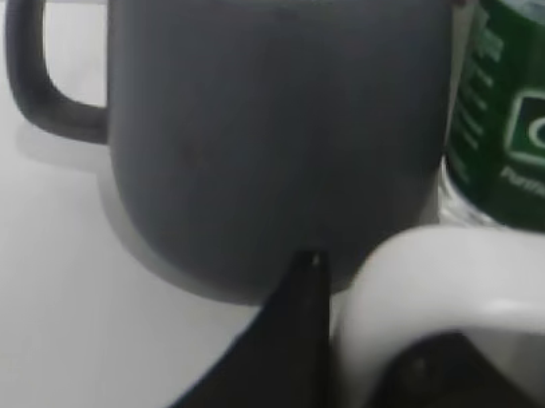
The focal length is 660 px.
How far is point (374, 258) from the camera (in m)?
0.09
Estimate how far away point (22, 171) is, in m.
0.20
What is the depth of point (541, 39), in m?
0.14
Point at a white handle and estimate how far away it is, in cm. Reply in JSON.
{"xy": [481, 284], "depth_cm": 7.6}
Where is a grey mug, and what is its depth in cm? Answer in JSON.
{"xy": [268, 90], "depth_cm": 12.9}
